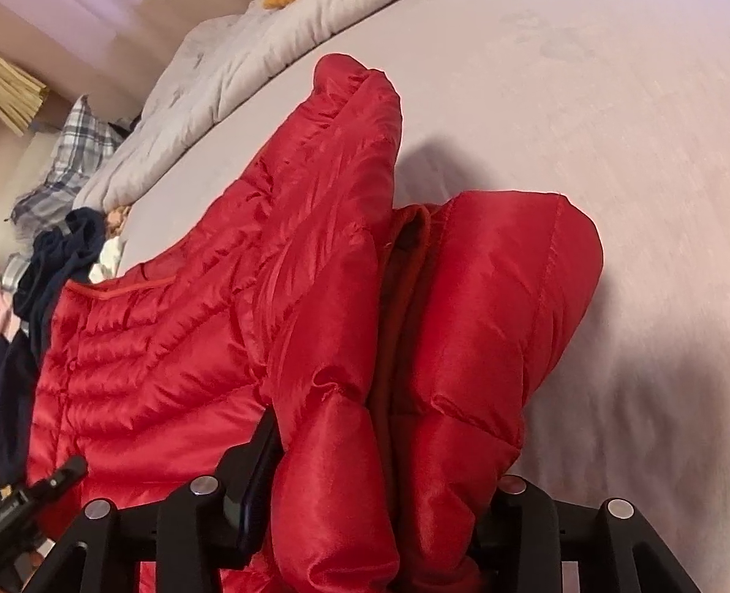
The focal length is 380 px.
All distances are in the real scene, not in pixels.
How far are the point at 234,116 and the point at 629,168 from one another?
0.639 meters

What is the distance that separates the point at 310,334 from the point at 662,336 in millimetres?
143

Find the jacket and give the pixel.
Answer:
[150,339]

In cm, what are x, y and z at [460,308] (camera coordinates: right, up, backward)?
(2.3, -0.3, -9.1)

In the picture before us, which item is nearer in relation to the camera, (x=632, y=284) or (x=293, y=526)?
(x=293, y=526)

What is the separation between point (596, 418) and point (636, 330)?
0.041m

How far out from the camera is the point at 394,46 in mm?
373

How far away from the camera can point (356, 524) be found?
5.8 cm

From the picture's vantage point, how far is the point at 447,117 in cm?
26.0

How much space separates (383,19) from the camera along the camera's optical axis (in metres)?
0.438

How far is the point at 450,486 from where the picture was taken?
0.221 feet

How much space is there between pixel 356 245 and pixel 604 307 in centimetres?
12.0

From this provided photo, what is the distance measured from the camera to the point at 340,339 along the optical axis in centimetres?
7.9

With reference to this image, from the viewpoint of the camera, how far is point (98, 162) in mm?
1027

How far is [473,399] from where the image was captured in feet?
0.258

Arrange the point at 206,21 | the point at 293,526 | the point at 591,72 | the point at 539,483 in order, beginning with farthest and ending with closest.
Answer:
the point at 206,21 → the point at 591,72 → the point at 539,483 → the point at 293,526

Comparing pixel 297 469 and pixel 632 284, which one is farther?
pixel 632 284

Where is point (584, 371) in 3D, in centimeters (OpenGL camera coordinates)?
(9.3, -3.0, -13.8)
